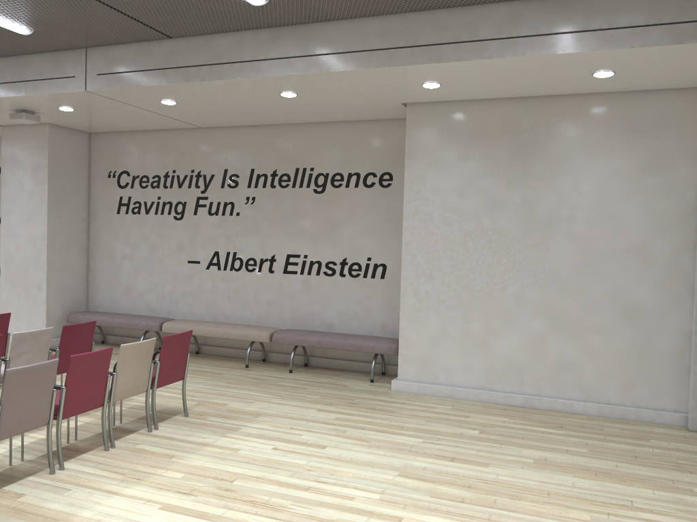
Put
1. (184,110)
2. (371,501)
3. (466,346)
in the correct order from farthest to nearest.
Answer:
(184,110) → (466,346) → (371,501)

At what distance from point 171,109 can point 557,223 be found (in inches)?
201

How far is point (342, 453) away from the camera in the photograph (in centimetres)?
519

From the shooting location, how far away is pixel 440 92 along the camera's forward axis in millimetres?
6695

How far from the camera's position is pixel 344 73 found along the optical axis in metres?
6.05

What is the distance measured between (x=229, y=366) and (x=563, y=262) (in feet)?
15.4

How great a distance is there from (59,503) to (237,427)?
1938mm

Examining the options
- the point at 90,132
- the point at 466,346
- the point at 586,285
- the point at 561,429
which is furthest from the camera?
the point at 90,132

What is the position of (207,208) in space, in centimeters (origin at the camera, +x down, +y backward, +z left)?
(-83, -935, 219)

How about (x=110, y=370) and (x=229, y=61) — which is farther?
(x=110, y=370)

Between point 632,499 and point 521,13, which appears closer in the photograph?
point 632,499

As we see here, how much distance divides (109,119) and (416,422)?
622 cm

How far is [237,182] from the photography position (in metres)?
9.14

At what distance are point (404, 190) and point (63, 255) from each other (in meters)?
5.84

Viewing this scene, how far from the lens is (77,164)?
9.91 m

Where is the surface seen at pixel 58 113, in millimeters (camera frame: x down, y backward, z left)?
(-2091, -8495, 4086)

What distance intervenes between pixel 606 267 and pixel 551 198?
951mm

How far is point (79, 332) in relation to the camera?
6251 millimetres

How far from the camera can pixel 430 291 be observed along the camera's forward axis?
724cm

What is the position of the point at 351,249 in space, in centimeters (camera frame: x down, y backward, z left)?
(-18, -851, -4)

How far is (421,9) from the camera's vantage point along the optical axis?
221 inches

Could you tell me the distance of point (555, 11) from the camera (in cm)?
523
